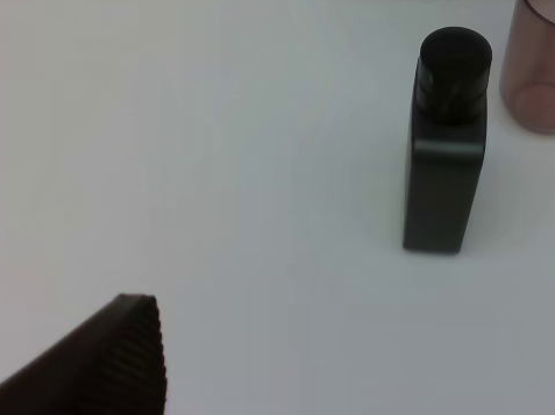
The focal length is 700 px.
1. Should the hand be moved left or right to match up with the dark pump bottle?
right
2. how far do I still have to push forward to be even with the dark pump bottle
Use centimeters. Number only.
18.5
